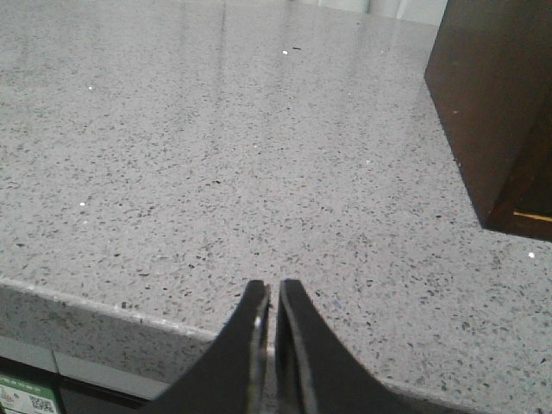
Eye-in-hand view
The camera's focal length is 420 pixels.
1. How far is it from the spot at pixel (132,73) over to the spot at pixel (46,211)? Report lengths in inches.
7.2 in
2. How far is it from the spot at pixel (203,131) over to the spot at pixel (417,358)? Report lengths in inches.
7.3 in
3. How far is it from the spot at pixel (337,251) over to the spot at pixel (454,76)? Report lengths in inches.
8.0 in
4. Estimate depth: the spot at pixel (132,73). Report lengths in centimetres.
34.4 cm
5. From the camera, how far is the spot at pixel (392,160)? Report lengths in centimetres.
26.3 cm
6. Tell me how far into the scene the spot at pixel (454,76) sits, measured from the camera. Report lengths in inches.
12.7 in
